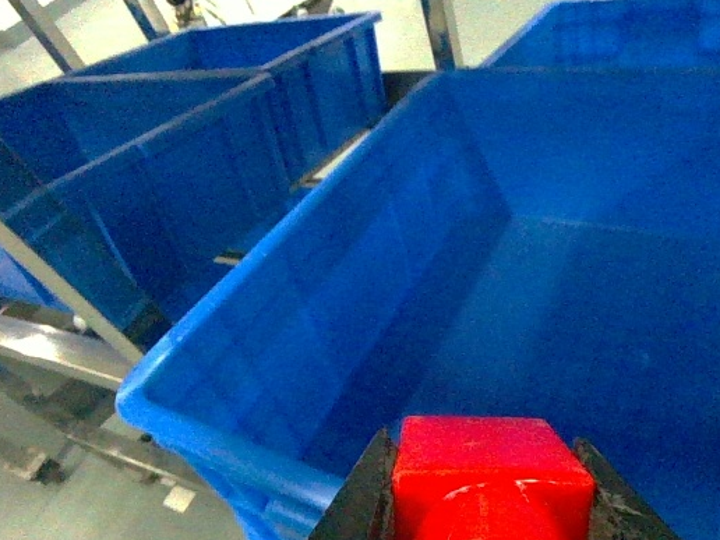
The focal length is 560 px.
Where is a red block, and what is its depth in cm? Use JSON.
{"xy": [494, 486], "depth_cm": 8.3}
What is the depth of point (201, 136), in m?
0.654
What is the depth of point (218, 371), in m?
0.342
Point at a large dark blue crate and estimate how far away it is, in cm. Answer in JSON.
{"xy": [631, 297], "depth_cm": 51.7}
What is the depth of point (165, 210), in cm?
62.3
